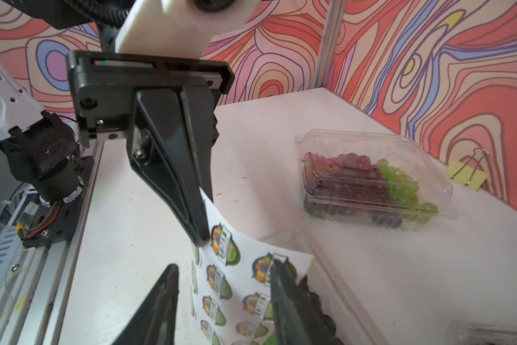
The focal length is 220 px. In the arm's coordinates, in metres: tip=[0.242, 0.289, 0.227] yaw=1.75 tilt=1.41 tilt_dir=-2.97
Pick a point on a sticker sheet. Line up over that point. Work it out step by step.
Sticker sheet: pixel (231, 291)
Going straight down, the gripper lands at: (226, 309)
Offset right in the picture ≈ 0.003 m
Offset up in the picture ≈ 0.004 m
Picture right, in the arm's axes = (cos(yaw), sin(yaw)) = (cos(1.75), sin(1.75)) = (-0.178, 0.984)
Picture up, in the arm's axes = (-sin(yaw), cos(yaw)) = (-0.984, -0.178)
Move = offset right * picture right + offset up * picture up = 0.003 * (-0.178, 0.984) + 0.004 * (-0.984, -0.178) = (-0.004, 0.002) m
New position = tip + move = (0.242, 0.289) + (-0.004, 0.002) = (0.238, 0.291) m
Distance to move = sqrt((-0.004)^2 + 0.002^2) = 0.004 m
Lined up before the move (within 0.02 m)? 0.004 < 0.02, so yes
